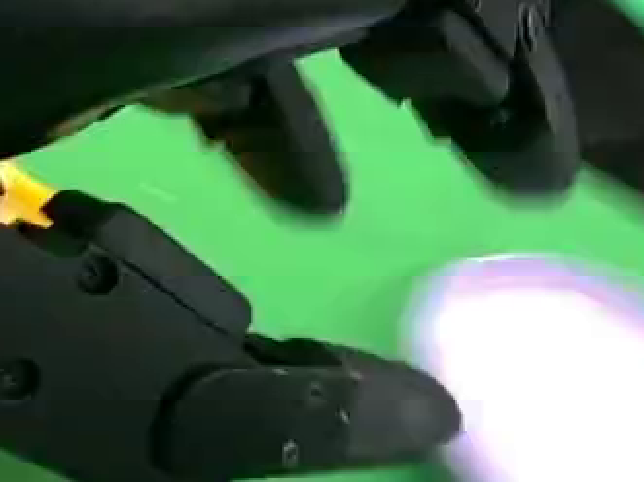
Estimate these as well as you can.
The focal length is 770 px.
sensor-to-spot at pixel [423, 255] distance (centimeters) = 34.9
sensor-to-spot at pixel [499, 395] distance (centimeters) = 27.8
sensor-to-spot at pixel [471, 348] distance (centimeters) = 29.5
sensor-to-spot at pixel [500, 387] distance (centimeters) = 28.2
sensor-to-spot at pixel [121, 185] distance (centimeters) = 30.5
